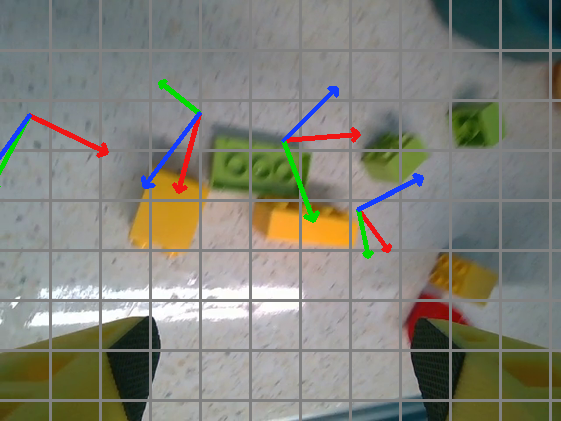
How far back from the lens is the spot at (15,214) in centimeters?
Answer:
Relative to the camera, the spot at (15,214) sits at a depth of 17.9 cm.
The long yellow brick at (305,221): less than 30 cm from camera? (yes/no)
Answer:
yes
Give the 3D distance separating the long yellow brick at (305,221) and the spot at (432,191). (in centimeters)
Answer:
The estimated distance from the spot at (432,191) to the long yellow brick at (305,221) is 13.8 cm.
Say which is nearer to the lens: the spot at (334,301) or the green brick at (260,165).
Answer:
Between the spot at (334,301) and the green brick at (260,165), the lens is nearest to the green brick at (260,165).
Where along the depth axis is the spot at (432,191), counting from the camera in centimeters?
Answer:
From the viewpoint of this photo, the spot at (432,191) is 28.7 cm away.
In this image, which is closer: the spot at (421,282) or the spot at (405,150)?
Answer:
In this photo, of the spot at (421,282) and the spot at (405,150), the one closer to the camera is the spot at (405,150).
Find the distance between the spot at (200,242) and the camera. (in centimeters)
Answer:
The camera sees the spot at (200,242) at a depth of 22.0 cm.
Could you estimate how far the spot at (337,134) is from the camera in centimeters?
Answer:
In camera coordinates, the spot at (337,134) has a depth of 24.3 cm.
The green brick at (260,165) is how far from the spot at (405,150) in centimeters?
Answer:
distance from the spot at (405,150) to the green brick at (260,165) is roughly 9.8 cm
